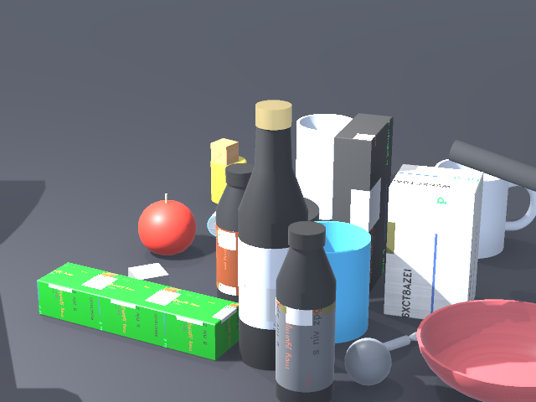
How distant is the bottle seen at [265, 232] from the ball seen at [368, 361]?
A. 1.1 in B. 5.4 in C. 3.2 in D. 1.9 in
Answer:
B.
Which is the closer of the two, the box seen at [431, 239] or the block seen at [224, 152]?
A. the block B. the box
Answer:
B.
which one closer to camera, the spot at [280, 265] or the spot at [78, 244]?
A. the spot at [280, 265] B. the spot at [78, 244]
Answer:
A.
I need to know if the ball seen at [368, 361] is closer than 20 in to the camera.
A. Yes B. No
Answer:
B.
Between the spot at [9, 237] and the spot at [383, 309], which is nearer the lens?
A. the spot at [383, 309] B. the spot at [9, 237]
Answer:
A.
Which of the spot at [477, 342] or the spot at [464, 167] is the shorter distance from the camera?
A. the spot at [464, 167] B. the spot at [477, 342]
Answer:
B.
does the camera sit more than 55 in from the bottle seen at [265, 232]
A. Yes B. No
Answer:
B.
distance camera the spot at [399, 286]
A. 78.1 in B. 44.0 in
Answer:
B.
